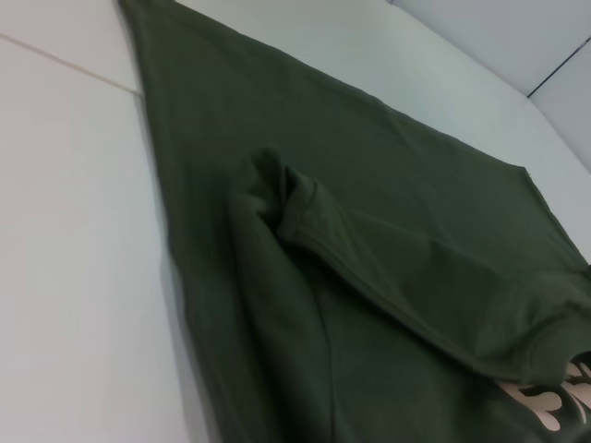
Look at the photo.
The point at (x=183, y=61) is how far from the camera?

about 0.361 meters

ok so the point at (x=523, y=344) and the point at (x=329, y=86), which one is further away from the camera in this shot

the point at (x=329, y=86)

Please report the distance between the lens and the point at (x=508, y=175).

about 0.641 meters

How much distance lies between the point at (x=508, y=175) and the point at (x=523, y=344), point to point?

about 0.313 meters

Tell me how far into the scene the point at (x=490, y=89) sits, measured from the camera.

about 0.940 meters

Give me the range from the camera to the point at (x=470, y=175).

about 0.561 meters

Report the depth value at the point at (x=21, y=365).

about 0.176 meters

